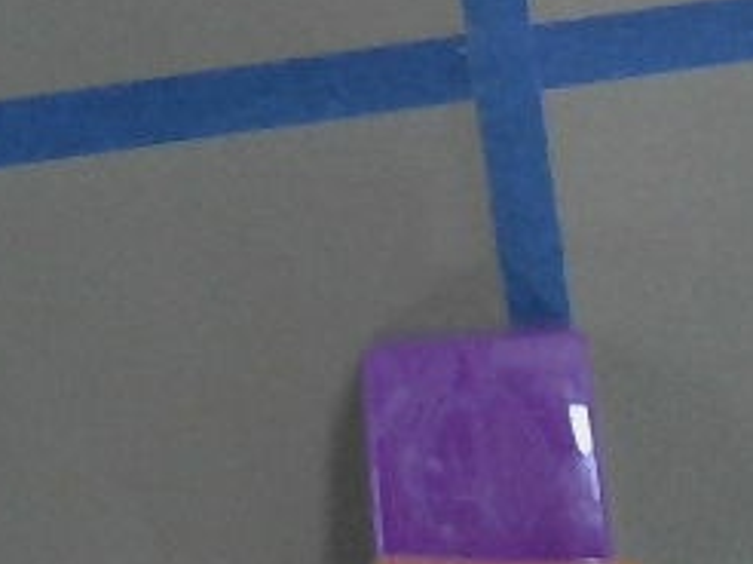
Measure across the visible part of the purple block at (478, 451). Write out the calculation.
True size ≈ 3.0 cm
Edge pixels: (372, 460), (592, 443)
Size in pixels = √((592 − 372)² + (460 − 443)²) = 221 px
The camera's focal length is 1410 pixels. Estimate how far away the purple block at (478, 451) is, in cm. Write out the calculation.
Depth = focal length × true size / size in pixels = 1410 × 3.0 / 221 = 19.1 cm
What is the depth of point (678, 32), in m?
0.213
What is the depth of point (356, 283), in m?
0.214
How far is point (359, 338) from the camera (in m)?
0.215
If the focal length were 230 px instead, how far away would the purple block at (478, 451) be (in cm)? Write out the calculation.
Depth = focal length × true size / size in pixels = 230 × 3.0 / 221 = 3.1 cm
